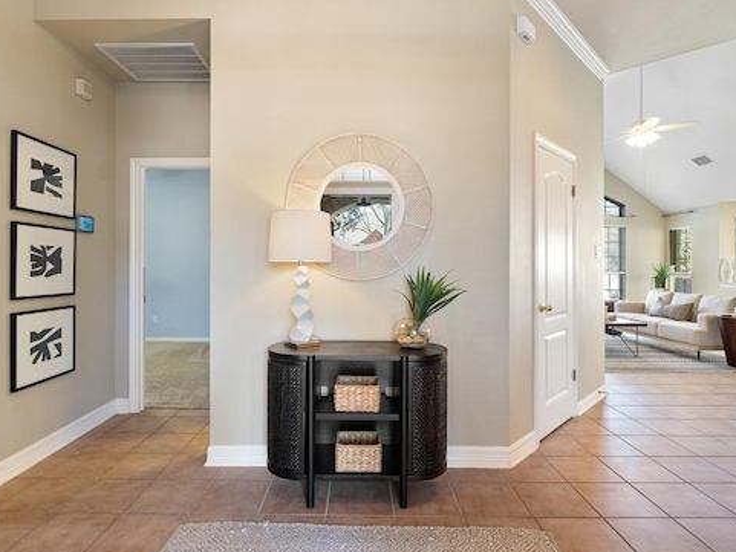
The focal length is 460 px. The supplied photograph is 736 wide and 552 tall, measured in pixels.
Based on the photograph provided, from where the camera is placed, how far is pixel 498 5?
2716 mm

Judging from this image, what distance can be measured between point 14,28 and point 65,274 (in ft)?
4.84

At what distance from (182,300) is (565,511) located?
21.4ft

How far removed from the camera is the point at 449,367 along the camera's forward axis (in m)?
2.76

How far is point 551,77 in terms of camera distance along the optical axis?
10.8 feet

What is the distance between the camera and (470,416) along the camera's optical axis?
276 cm

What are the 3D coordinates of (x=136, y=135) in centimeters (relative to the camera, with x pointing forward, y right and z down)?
(359, -185, -113)

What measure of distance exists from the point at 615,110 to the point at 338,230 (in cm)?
670

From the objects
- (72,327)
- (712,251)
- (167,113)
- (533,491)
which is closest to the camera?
(533,491)

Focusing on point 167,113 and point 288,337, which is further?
point 167,113

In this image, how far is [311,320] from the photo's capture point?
2.55 meters

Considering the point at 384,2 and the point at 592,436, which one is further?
the point at 592,436

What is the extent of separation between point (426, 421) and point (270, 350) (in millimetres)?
885

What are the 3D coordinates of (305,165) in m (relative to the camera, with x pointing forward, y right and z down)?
(2.69, -0.37, -0.65)

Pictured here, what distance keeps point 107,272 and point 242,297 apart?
150cm

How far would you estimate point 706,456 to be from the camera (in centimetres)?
301

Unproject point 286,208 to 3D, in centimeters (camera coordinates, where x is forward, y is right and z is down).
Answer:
(269, -48, -40)

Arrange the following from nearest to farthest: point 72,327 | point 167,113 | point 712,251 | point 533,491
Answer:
point 533,491 → point 72,327 → point 167,113 → point 712,251

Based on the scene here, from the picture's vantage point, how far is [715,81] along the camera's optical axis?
591cm

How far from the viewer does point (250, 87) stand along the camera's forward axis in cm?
269

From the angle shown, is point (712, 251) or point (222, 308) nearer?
point (222, 308)

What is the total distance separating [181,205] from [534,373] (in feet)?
20.5

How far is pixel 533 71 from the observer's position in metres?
3.07
